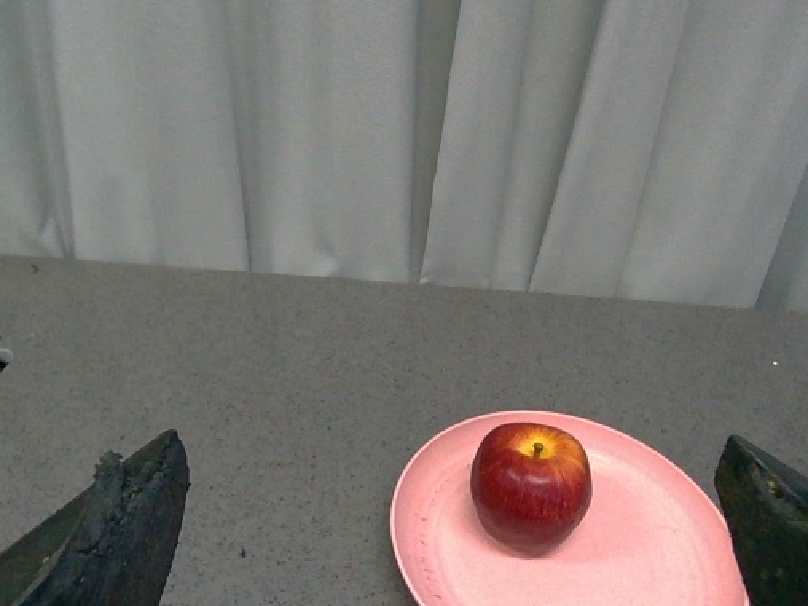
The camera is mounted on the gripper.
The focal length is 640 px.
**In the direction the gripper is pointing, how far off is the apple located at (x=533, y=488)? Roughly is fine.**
0.21m.

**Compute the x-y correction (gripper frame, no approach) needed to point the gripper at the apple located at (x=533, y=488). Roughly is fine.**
0.08m right, 0.21m down.

